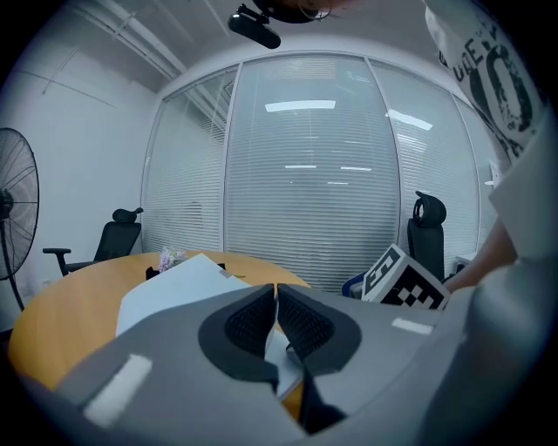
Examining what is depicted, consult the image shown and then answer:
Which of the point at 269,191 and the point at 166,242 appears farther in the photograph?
the point at 166,242

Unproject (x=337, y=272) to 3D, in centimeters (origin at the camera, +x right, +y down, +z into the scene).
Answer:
(36.5, 30.2, 68.9)

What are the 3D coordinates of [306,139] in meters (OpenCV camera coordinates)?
(0.187, -0.477, 0.695)

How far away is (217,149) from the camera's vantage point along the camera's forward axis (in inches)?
31.82

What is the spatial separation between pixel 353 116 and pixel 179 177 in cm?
132.4

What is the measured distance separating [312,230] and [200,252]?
0.702 m

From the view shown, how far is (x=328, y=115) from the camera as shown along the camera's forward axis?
65.6cm

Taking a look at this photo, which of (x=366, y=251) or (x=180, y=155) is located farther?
(x=180, y=155)

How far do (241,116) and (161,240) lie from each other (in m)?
1.228

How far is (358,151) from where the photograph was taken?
2.087 feet

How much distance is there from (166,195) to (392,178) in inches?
65.39

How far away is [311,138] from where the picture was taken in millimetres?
689

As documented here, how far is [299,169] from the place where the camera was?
0.714 meters

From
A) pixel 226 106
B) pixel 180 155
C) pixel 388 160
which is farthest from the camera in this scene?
pixel 180 155

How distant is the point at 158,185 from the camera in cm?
95.8

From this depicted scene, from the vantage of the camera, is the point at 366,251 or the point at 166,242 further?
the point at 166,242

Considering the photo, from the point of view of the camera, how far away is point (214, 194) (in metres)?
0.821

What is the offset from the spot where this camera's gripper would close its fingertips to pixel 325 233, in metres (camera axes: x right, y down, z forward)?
(0.274, 0.023, 0.589)

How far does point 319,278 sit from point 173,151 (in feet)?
4.967

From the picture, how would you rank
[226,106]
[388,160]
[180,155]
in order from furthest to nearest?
[180,155]
[226,106]
[388,160]

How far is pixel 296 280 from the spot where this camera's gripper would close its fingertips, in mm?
432

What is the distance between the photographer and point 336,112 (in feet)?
2.112

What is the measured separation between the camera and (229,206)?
2.665ft

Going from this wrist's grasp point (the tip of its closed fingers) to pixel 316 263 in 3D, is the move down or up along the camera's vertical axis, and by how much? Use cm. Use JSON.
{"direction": "down", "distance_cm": 19.6}

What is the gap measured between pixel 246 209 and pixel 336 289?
73.6 cm

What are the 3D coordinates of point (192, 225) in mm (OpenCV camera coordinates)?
(-604, 37, 872)

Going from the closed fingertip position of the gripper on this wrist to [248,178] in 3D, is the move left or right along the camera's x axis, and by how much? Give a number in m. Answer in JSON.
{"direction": "left", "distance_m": 0.167}
